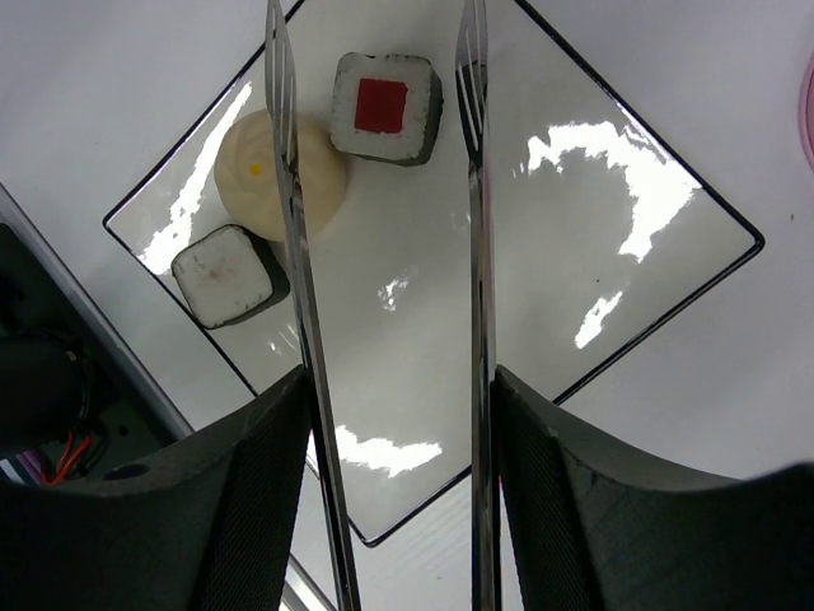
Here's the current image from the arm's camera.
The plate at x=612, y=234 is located 4.7 inches from the end effector's fingertips.
